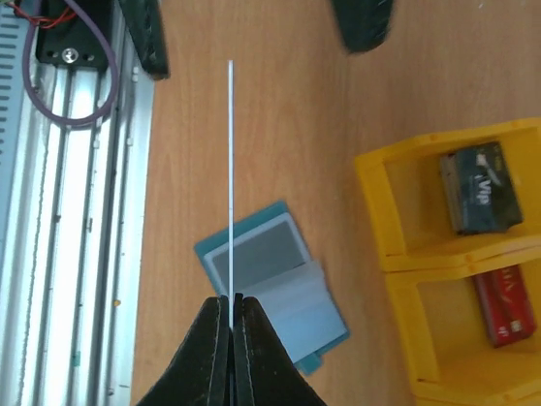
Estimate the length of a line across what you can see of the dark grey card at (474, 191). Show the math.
Real span ≈ 6.6 cm
Endpoints: (447, 198), (511, 182)
Span in the image = √((511 − 447)² + (198 − 182)²) = 66 px
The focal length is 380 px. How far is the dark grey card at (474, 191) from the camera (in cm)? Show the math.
Depth = focal length × real span ÷ span in the image = 380 × 6.6 ÷ 66 = 38.0 cm
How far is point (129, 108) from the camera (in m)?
0.40
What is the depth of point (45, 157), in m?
0.38
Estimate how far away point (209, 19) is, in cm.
42.0
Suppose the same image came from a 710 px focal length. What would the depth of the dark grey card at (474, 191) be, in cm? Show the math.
Depth = focal length × real span ÷ span in the image = 710 × 6.6 ÷ 66 = 71.0 cm
